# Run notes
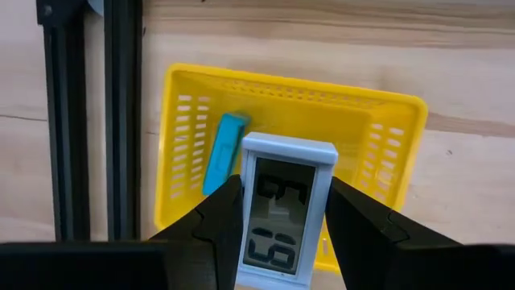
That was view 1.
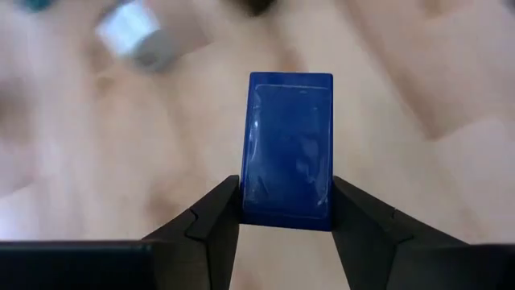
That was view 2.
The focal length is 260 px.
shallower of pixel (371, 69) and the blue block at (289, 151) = blue block at (289, 151)
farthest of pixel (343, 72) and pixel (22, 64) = pixel (22, 64)
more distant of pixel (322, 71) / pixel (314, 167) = pixel (322, 71)
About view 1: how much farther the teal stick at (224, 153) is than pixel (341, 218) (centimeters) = 10
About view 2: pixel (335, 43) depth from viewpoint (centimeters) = 17
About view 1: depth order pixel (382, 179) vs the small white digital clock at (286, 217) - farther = pixel (382, 179)
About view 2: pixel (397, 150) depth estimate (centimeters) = 15
